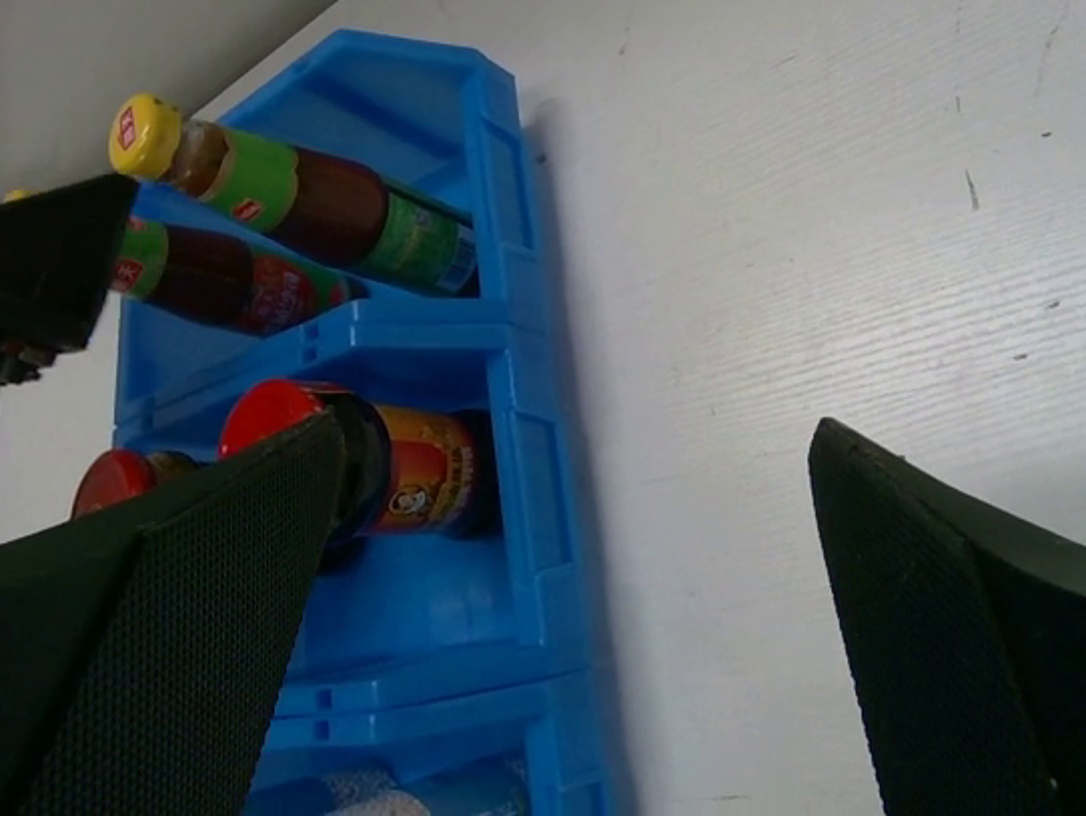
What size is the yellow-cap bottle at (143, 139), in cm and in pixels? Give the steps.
Actual size: about 3.0 cm
Opposite edges: (128, 174), (160, 100)
Size in pixels = sqrt((160 - 128)^2 + (174 - 100)^2) = 81 px
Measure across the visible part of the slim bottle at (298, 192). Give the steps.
Actual size: about 4.4 cm
Opposite edges: (282, 244), (313, 150)
Size in pixels = sqrt((313 - 282)^2 + (244 - 150)^2) = 99 px
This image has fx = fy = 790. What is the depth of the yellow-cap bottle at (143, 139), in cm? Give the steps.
Depth = focal length * actual size / size in pixels = 790 * 3.0 / 81 = 29.3 cm
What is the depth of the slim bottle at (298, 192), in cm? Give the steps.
Depth = focal length * actual size / size in pixels = 790 * 4.4 / 99 = 35.1 cm
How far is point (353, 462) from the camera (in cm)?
30.1
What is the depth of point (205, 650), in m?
0.10
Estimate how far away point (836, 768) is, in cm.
29.7
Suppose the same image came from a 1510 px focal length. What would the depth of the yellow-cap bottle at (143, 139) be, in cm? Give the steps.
Depth = focal length * actual size / size in pixels = 1510 * 3.0 / 81 = 55.9 cm
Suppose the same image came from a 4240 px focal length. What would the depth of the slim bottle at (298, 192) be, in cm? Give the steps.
Depth = focal length * actual size / size in pixels = 4240 * 4.4 / 99 = 188.4 cm
